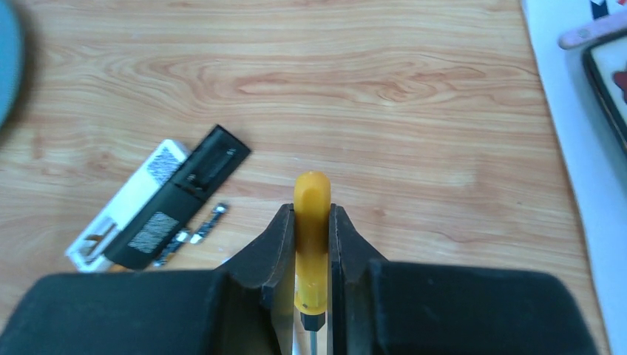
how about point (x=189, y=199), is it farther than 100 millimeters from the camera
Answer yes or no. yes
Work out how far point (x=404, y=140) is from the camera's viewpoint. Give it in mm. 251 millimeters
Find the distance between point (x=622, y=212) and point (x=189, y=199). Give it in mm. 315 millimeters
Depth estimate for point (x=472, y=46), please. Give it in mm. 247 millimeters
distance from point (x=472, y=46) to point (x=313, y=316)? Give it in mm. 231 millimeters
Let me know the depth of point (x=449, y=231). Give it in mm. 236 millimeters
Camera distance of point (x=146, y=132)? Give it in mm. 310 millimeters
